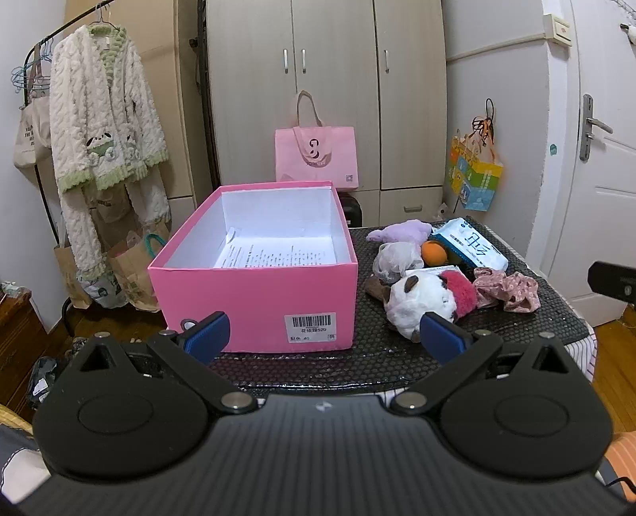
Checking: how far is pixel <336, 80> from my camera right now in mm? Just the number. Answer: 1090
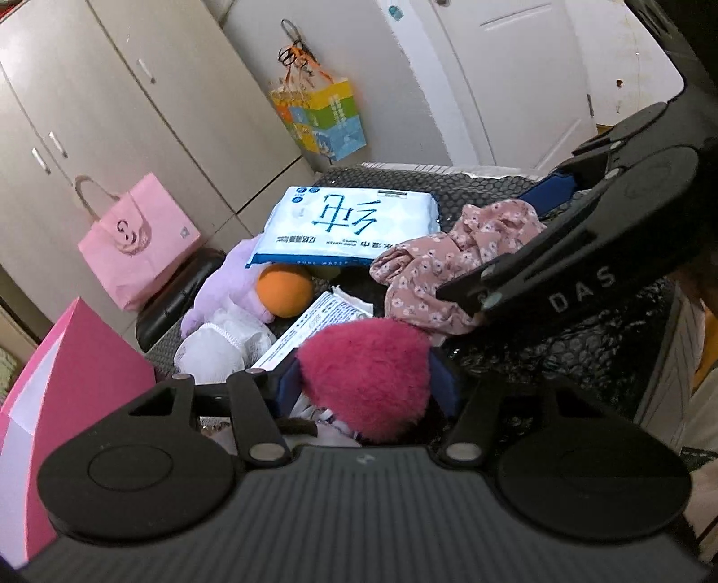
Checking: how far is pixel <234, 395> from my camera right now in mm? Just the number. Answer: 86
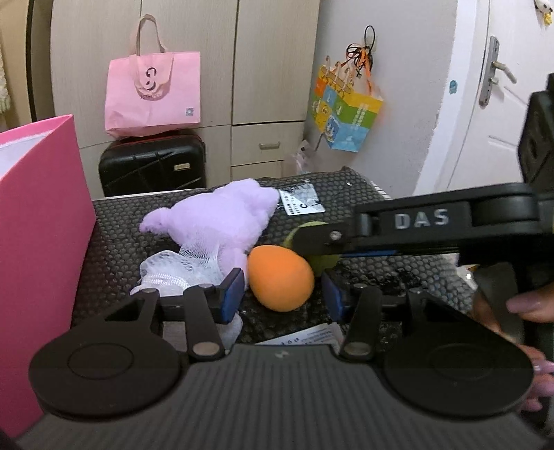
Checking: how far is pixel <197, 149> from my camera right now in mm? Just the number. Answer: 769
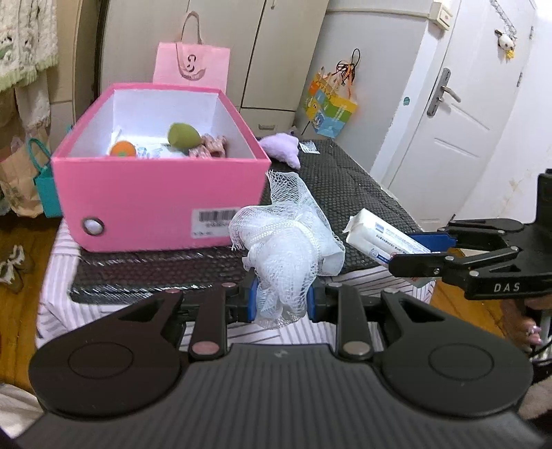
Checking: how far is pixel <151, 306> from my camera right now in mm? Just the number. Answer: 85
